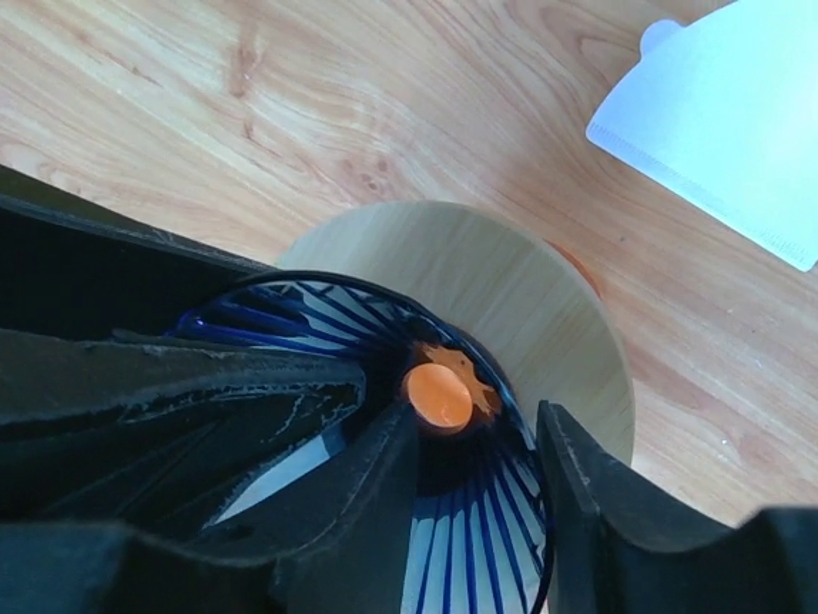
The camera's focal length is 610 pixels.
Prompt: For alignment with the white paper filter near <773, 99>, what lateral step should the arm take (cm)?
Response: right by 12.9 centimetres

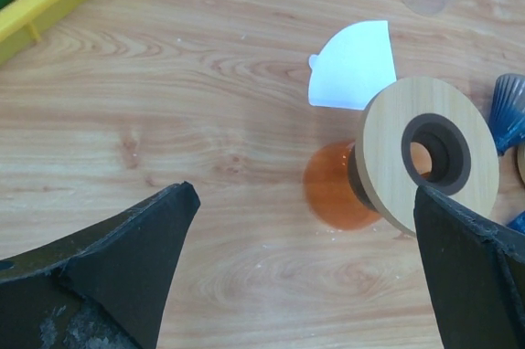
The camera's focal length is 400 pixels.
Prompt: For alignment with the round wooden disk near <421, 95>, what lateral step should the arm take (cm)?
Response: right by 8.7 centimetres

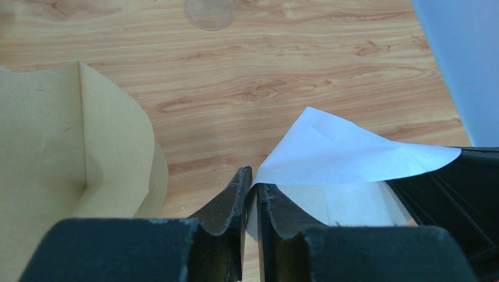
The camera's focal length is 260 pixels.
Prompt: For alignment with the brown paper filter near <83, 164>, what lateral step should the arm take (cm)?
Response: left by 12.8 centimetres

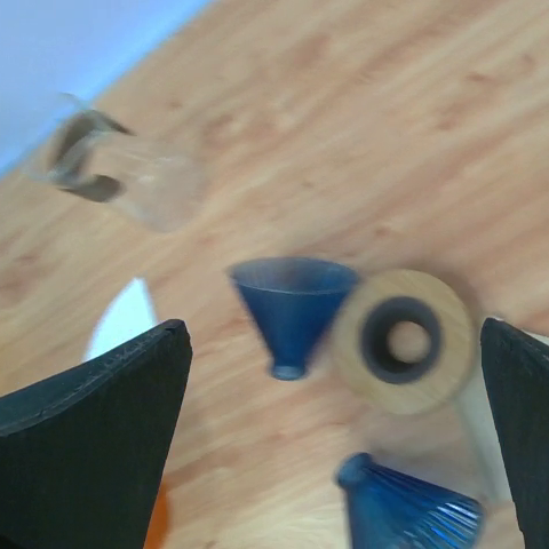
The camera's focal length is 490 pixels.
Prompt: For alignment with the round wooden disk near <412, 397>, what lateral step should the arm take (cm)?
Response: right by 5.8 centimetres

